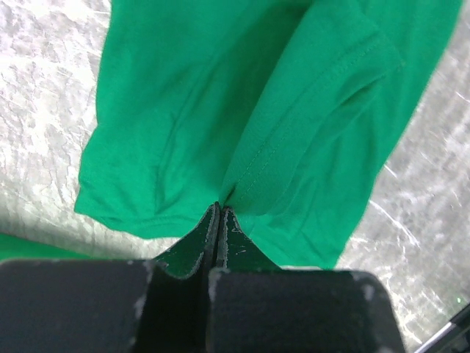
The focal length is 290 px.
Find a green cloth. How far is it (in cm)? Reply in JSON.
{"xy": [269, 108], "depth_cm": 17.2}
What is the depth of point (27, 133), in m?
0.218
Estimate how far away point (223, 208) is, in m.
0.139
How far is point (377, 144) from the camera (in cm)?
22.5
